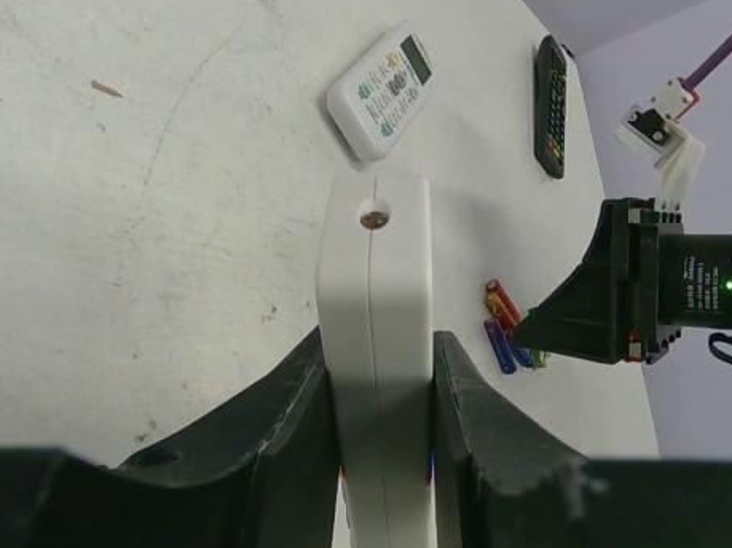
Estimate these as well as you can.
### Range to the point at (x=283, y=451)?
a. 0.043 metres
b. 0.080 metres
b

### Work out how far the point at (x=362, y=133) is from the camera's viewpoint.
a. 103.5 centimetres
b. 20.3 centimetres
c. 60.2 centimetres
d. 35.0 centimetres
d

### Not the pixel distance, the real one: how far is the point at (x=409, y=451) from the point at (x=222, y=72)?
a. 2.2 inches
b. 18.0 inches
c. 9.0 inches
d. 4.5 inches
c

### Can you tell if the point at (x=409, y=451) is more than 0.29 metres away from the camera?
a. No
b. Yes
a

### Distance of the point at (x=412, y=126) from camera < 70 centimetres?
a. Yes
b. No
a

